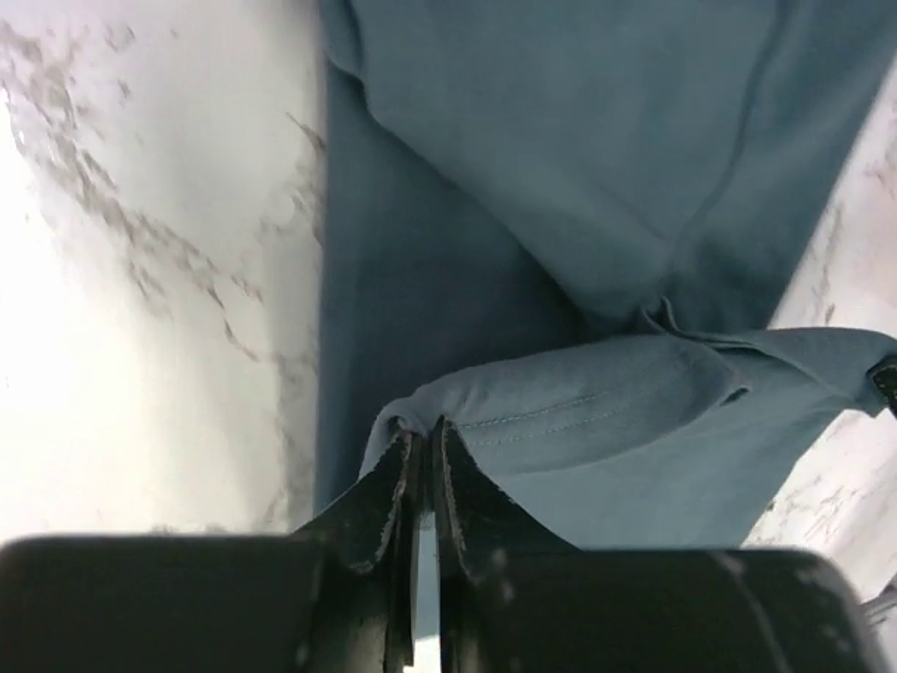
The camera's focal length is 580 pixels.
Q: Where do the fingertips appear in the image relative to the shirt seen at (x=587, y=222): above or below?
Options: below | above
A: below
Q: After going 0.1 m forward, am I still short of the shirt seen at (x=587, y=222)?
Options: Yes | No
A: No
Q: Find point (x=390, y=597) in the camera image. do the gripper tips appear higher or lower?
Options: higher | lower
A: higher
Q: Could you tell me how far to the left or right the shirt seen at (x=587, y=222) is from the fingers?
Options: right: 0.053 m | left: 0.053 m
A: right: 0.053 m
